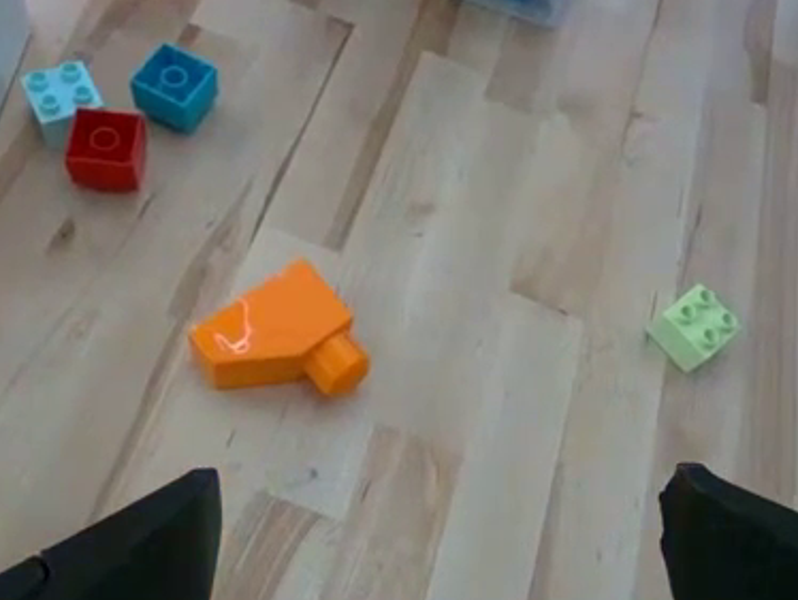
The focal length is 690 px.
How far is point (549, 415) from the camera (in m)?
0.337
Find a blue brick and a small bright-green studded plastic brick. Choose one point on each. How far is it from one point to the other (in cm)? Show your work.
Blue brick: at (176, 86), depth: about 34.9 cm
Small bright-green studded plastic brick: at (696, 325), depth: about 34.7 cm
Difference across the image: about 29.0 cm
Depth difference = 34.9 - 34.7 = 0.2 cm
Straight-line distance = sqrt(difference across the image^2 + depth difference^2) = sqrt(29.0^2 + 0.2^2) = 29.0 cm
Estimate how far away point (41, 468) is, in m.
0.290
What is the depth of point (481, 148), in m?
0.393
